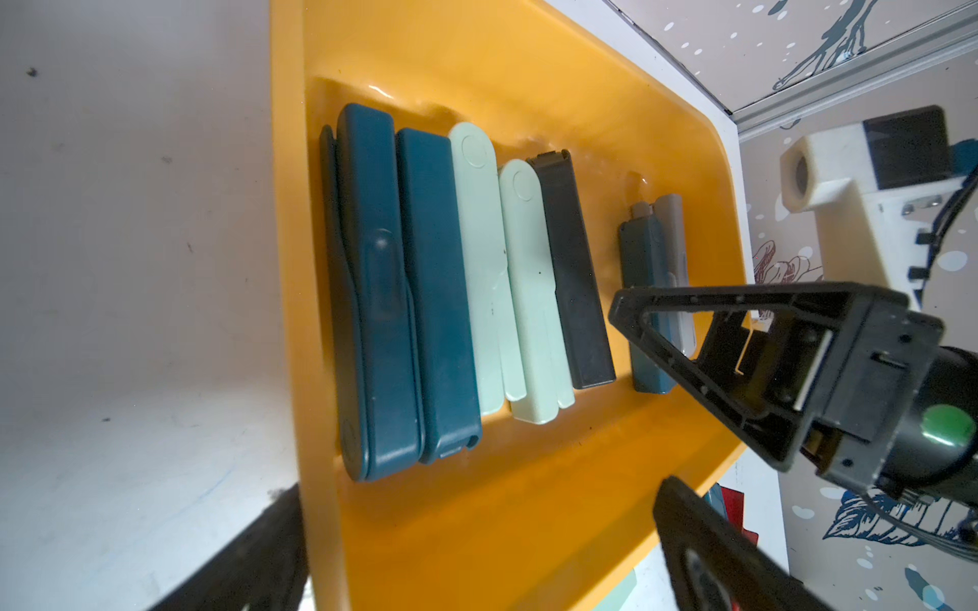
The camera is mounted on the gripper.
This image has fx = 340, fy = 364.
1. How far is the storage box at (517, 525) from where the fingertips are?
9.9 centimetres.
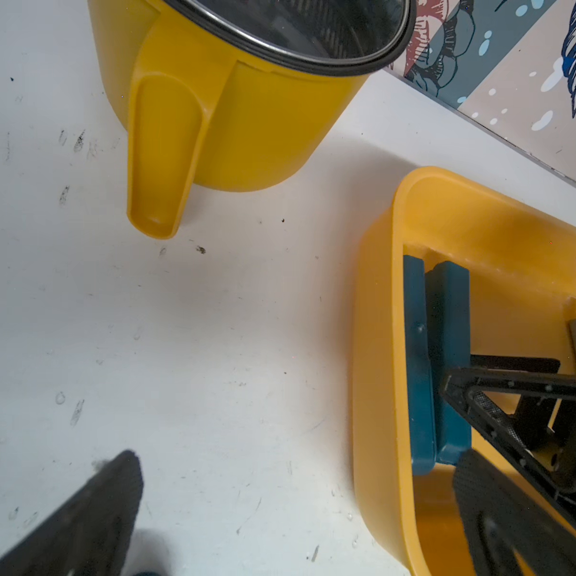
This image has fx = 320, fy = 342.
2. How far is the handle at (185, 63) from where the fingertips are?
13.1 centimetres.
